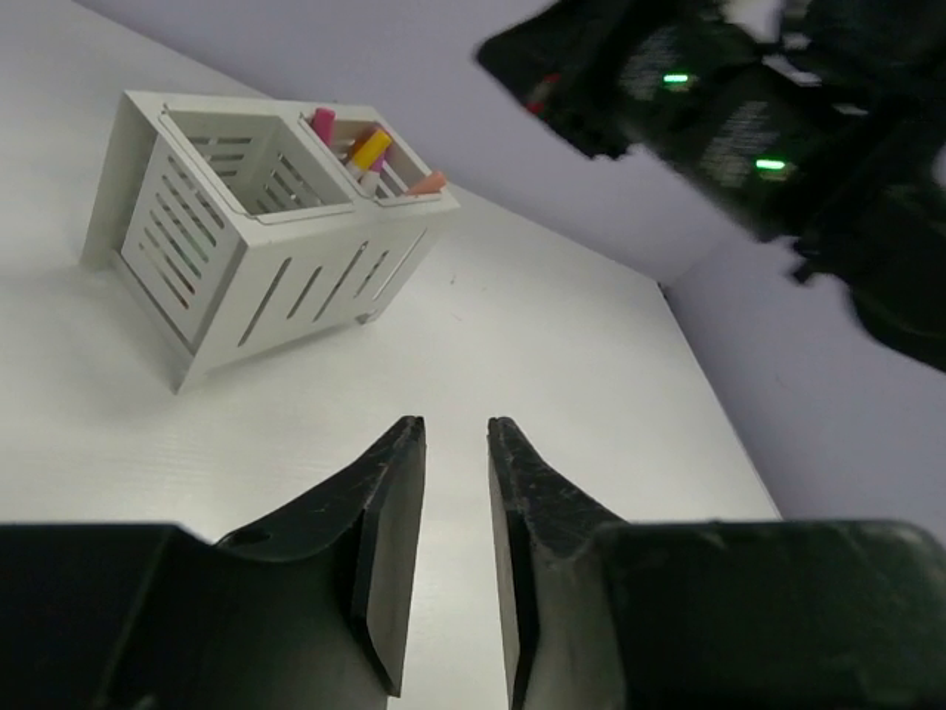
Would the hand remain short of the organiser seen at 234,222 following a 2.7 in forward move along its axis? Yes
gripper has to go right for the organiser seen at 234,222? No
please estimate depth for the yellow cap seen at 373,148 15.9 in
